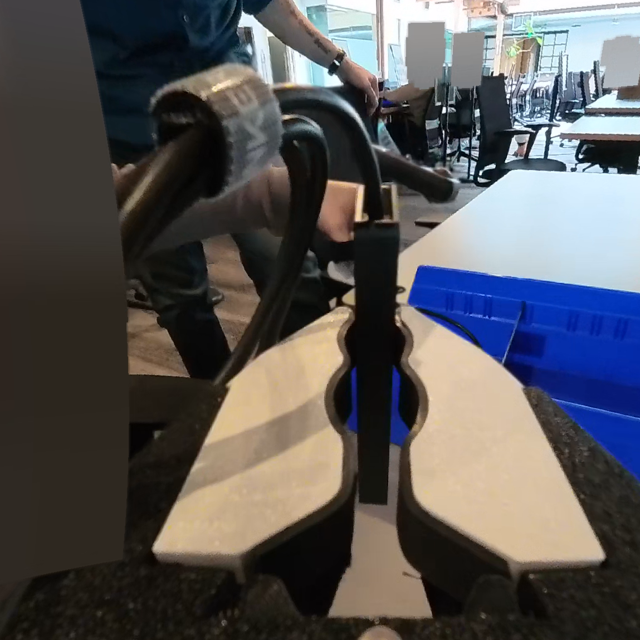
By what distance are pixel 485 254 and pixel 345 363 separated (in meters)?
0.79

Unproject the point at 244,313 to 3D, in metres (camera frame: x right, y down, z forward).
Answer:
(-0.363, -0.017, 2.372)

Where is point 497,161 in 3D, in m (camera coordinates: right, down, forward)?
(1.191, -1.032, 2.907)

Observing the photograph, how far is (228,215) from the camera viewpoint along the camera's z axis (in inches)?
18.92

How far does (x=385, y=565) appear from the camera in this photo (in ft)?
1.00

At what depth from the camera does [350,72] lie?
4.188 ft

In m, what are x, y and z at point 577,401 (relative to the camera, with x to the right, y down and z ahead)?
(0.270, 0.086, 0.432)

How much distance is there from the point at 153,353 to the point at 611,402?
1.91 meters

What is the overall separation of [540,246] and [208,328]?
888 mm

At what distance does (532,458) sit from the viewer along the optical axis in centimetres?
7.3

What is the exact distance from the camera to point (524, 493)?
0.221 feet

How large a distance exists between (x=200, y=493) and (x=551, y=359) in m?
0.50

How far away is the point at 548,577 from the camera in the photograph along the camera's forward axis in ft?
0.18

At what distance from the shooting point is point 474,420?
8.3cm

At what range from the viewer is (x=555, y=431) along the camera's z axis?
0.257ft

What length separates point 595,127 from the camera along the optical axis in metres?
2.49
